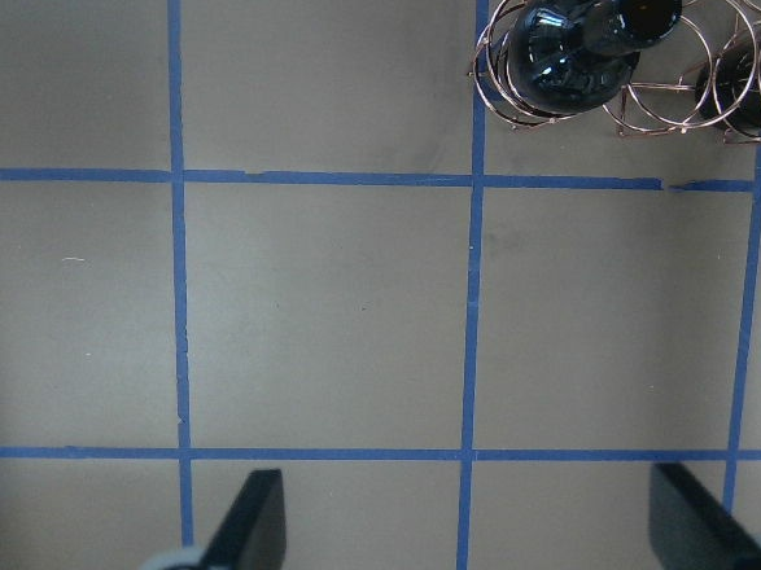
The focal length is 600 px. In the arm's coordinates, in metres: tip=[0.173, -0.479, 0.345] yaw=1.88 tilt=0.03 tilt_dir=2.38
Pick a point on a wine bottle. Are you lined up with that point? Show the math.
Wine bottle: at (577, 39)
Going straight down, the gripper lands at: (424, 295)
Gap right in the image ~ 0.070 m
Gap up in the image ~ 0.154 m
Image right, in the arm's axes = (cos(yaw), sin(yaw)) = (cos(1.88), sin(1.88)) = (-0.304, 0.953)
Image up, in the arm's axes = (-sin(yaw), cos(yaw)) = (-0.953, -0.304)
Move = gap right * image right + gap up * image up = 0.070 * (-0.304, 0.953) + 0.154 * (-0.953, -0.304) = (-0.168, 0.020) m
Target = tip + move = (0.173, -0.479) + (-0.168, 0.020) = (0.005, -0.459) m
Length of the move = sqrt((-0.168)**2 + 0.020**2) = 0.169 m
Lined up (within 0.02 m)? 0.169 >= 0.02, so no
